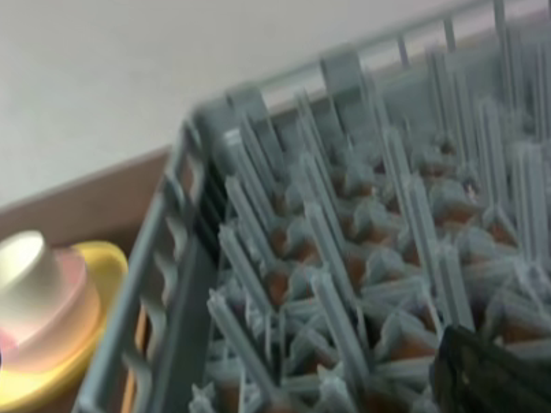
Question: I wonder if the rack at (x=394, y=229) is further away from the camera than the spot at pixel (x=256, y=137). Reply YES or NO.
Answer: NO

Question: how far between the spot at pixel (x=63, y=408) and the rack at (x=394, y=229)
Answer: About 281 millimetres apart.

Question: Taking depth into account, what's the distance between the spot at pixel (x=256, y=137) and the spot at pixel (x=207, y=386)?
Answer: It comes to 237 millimetres.

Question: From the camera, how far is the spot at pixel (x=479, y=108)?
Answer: 303 millimetres.

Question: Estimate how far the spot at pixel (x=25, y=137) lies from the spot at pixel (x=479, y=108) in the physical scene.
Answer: 592 millimetres or so.

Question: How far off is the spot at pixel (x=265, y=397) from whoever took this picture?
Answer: 265 millimetres or so.

